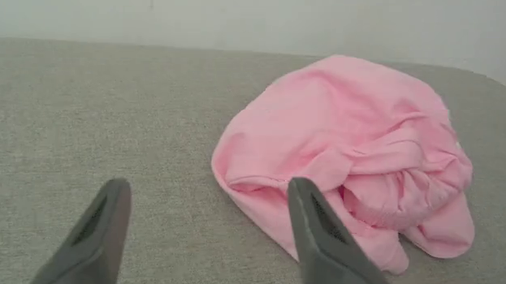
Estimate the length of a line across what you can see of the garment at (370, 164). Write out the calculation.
Real span ≈ 15.8 cm
Edges: (218, 142), (470, 179)
Span in pixels = √((470 − 218)² + (179 − 142)²) = 255 px
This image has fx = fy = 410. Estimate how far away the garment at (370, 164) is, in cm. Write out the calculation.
Distance = focal length × real span / span in pixels = 410 × 15.8 / 255 = 25.4 cm
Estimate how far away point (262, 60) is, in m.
0.465
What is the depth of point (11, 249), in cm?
19.8
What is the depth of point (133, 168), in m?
0.259
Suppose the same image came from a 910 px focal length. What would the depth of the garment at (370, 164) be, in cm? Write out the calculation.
Distance = focal length × real span / span in pixels = 910 × 15.8 / 255 = 56.4 cm
